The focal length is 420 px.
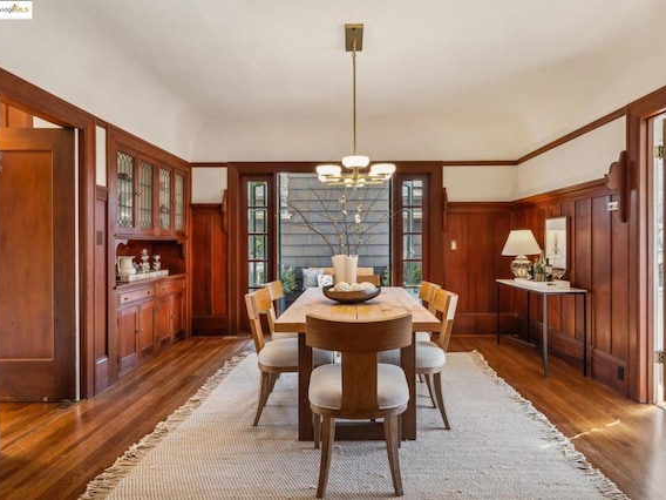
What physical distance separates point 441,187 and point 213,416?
13.0ft

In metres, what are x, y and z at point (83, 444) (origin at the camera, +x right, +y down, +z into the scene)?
(-1.51, 1.18, 2.63)

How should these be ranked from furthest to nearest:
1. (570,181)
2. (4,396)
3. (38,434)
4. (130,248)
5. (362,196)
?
(362,196) > (130,248) > (570,181) > (4,396) > (38,434)

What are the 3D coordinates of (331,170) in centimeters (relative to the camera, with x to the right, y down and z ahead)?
(-1, -69, 368)

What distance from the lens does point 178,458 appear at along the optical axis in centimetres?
243

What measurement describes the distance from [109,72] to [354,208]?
5318 mm

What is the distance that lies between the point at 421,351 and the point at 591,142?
265 cm

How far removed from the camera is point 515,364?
4169 mm

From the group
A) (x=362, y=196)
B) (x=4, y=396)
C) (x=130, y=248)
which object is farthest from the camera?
(x=362, y=196)

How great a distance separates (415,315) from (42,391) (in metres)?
2.90

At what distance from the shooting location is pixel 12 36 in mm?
2642

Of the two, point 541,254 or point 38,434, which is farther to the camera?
point 541,254

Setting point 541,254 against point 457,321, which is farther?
point 457,321

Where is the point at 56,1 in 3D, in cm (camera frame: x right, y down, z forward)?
(-178, -160, 281)

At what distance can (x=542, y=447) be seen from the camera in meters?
2.44

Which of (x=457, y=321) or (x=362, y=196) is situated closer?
(x=457, y=321)

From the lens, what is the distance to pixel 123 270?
429 cm

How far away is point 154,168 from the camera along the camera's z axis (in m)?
4.73

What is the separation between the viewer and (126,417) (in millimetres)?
3047

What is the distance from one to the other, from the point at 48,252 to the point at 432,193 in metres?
4.23

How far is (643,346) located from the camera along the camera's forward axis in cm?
313

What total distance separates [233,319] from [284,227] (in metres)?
3.37

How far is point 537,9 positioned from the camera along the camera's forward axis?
112 inches
